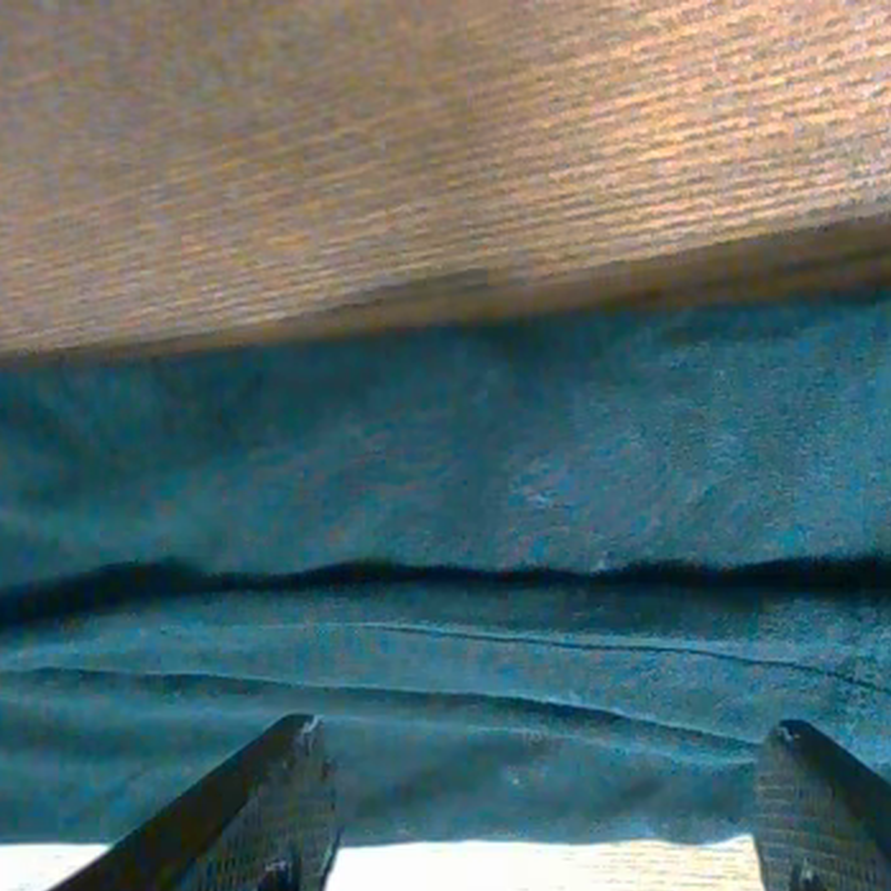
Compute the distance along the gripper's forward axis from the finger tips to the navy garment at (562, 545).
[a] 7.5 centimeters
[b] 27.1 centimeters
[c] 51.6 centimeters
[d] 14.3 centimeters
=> [a] 7.5 centimeters
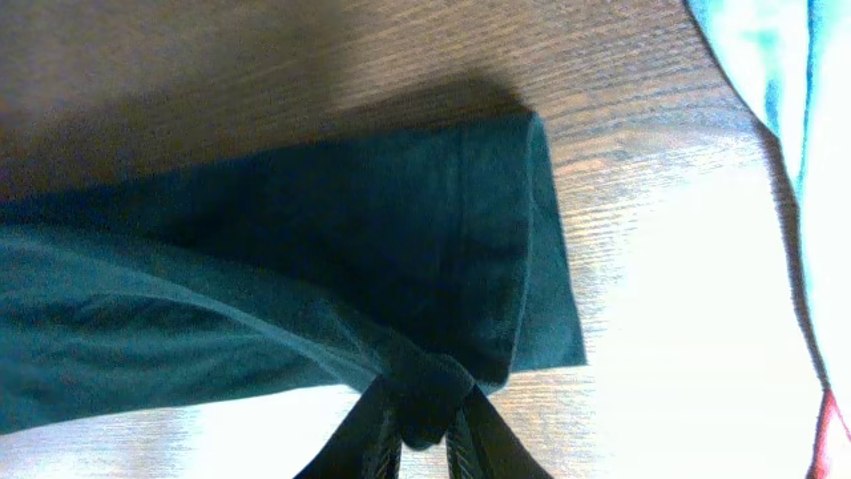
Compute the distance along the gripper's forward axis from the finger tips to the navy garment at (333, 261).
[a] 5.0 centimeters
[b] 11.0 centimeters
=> [b] 11.0 centimeters
